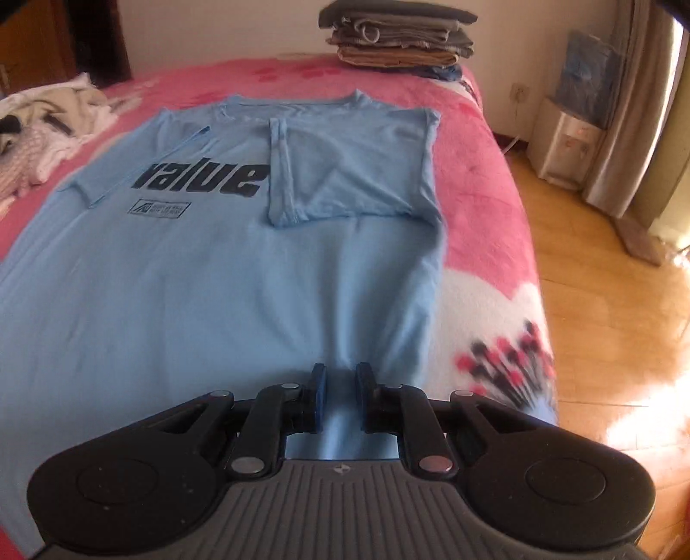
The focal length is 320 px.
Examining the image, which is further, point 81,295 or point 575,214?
point 575,214

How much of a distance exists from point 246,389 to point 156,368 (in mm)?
61

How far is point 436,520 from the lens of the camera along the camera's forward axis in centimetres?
4.3

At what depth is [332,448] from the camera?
0.124 metres

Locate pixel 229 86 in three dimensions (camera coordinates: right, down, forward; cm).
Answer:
(-21.9, -40.6, 49.7)

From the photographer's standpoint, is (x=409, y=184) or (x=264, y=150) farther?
(x=264, y=150)

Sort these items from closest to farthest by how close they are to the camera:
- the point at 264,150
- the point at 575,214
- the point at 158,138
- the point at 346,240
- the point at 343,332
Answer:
the point at 343,332, the point at 346,240, the point at 264,150, the point at 158,138, the point at 575,214

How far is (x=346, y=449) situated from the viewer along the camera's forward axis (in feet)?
0.409

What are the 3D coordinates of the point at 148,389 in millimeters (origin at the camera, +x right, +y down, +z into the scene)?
(-112, 53, 156)

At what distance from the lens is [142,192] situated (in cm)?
27.6

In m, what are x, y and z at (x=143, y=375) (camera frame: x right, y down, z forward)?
(-0.118, 0.047, 0.161)

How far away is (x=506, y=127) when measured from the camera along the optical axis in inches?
50.60

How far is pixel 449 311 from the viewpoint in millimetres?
179

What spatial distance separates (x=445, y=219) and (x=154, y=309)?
0.218m

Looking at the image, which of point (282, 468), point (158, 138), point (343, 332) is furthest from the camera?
point (158, 138)

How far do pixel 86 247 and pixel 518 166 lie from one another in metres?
1.575

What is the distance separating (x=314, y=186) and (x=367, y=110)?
0.176m

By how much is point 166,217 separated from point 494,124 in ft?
5.223

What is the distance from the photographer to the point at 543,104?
102.4 cm

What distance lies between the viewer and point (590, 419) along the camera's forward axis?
1.948ft

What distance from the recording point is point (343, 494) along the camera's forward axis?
50 mm

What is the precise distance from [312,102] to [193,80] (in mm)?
428

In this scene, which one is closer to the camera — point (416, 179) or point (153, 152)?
point (416, 179)
